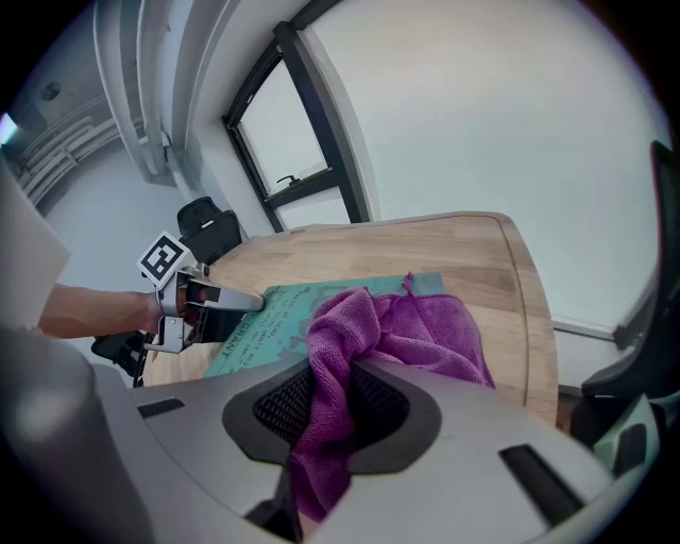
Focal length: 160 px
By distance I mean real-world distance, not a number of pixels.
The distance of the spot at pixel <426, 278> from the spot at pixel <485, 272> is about 10.1 centimetres.
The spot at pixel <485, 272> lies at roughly 17.1 centimetres from the camera.
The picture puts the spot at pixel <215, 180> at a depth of 92.4 centimetres.
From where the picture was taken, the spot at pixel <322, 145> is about 61.6 centimetres away.
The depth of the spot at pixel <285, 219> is 123.5 centimetres.
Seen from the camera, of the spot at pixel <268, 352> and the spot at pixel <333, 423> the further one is the spot at pixel <268, 352>.
